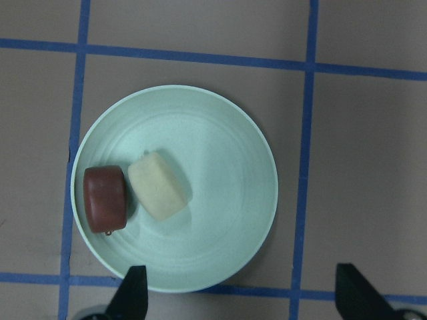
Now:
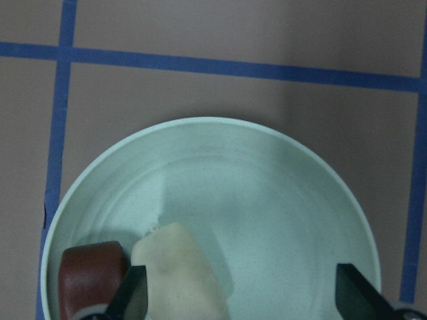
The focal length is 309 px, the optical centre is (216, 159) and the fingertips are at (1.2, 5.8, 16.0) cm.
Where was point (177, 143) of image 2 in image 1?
[154, 103]
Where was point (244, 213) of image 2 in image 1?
[198, 148]
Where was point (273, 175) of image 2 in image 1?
[216, 123]
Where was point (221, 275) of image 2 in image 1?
[184, 186]
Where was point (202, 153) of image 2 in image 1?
[171, 109]
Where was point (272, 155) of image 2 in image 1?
[214, 110]
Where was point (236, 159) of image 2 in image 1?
[192, 113]
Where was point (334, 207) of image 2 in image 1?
[252, 142]
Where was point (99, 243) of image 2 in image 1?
[108, 165]
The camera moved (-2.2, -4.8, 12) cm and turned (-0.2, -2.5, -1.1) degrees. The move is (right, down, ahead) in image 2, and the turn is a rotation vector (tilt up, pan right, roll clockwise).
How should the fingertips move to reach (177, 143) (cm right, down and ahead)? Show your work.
Same point in image 1: (154, 103)
Lens distortion: small
Corrected for the turn = (154, 103) rotated by (0.2, 2.5, 1.1) degrees = (169, 101)
Disparity in y = 101 - 143 = -42 px
Pixels from centre = 101 - 159 = -58 px
Depth = (focal length × move down - pixels from centre × move ahead) / disparity = (309 × (-4.8) - (-58) × 12) / (-42) = (-1483.2 - (-696)) / (-42) = -787.2 / (-42) = 18.7 cm
Right of the camera = (x - centre x) × depth / focal length = (177 - 216) × 18.7 / 309 = -2.4 cm
Down from the camera = (y - centre y) × depth / focal length = (143 - 159) × 18.7 / 309 = -1.0 cm
Offset = (right, down, depth) - fingertips = (-2.4, -1.0, 18.7) - (1.2, 5.8, 16.0) = (-3.6, -6.8, 2.7) cm
Between the fingers? no
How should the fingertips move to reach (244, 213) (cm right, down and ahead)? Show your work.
Same point in image 1: (198, 148)
Lens distortion: small
Corrected for the turn = (198, 148) rotated by (0.2, 2.5, 1.1) degrees = (212, 147)
Disparity in y = 147 - 213 = -66 px
Pixels from centre = 147 - 159 = -12 px
Depth = (focal length × move down - pixels from centre × move ahead) / disparity = (309 × (-4.8) - (-12) × 12) / (-66) = (-1483.2 - (-144)) / (-66) = -1339.2 / (-66) = 20.3 cm
Right of the camera = (x - centre x) × depth / focal length = (244 - 216) × 20.3 / 309 = 1.8 cm
Down from the camera = (y - centre y) × depth / focal length = (213 - 159) × 20.3 / 309 = 3.5 cm
Offset = (right, down, depth) - fingertips = (1.8, 3.5, 20.3) - (1.2, 5.8, 16.0) = (0.6, -2.3, 4.3) cm
Between the fingers? no
